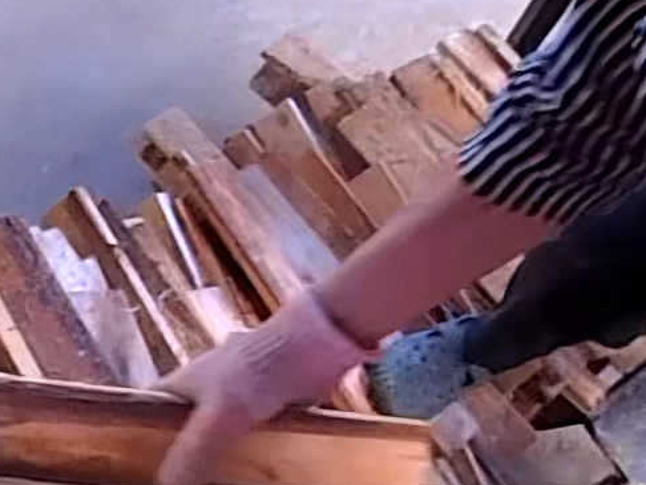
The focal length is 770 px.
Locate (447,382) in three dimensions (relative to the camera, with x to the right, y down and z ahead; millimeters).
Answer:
(138, 161, 913)

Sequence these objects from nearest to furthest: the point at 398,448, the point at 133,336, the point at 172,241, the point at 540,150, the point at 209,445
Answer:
the point at 540,150, the point at 209,445, the point at 398,448, the point at 133,336, the point at 172,241

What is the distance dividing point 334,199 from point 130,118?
1.157 metres

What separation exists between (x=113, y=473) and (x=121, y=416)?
0.118 ft

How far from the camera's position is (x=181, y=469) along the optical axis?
1.431 feet

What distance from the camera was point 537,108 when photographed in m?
0.390

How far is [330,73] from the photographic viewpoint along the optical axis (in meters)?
1.227

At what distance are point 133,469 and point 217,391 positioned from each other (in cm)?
7.8

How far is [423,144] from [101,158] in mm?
1191

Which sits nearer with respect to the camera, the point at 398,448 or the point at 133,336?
the point at 398,448

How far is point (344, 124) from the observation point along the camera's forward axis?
1.111 meters

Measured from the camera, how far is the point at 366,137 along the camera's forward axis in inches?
43.31

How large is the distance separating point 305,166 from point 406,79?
253 mm

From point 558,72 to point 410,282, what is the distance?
135 millimetres

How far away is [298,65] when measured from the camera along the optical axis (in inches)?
48.45

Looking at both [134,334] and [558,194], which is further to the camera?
[134,334]

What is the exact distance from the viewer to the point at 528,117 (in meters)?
0.394

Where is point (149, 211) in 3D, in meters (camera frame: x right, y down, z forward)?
(-0.214, -0.038, 0.932)

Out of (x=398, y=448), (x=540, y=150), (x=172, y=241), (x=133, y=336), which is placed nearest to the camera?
(x=540, y=150)

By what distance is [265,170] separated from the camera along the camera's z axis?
41.26 inches

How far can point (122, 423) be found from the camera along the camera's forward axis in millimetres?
466

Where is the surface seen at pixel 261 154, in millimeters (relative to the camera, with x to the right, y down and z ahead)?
(-88, -121, 1080)

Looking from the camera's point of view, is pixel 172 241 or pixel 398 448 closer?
pixel 398 448
